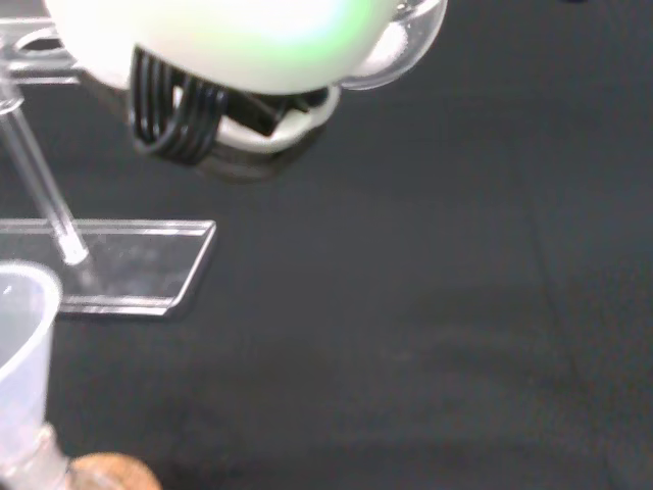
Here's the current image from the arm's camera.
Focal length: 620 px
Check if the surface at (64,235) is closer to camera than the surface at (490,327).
No.

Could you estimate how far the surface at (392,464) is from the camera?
32.7 centimetres.

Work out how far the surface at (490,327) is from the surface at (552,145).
22.5 centimetres.

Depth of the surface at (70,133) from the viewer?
67.2 centimetres.

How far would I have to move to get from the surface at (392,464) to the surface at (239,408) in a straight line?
9.6 centimetres.

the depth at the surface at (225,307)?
43.4 centimetres.

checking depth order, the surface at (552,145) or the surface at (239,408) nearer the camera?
The surface at (239,408).

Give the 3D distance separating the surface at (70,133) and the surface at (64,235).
23.5 centimetres.

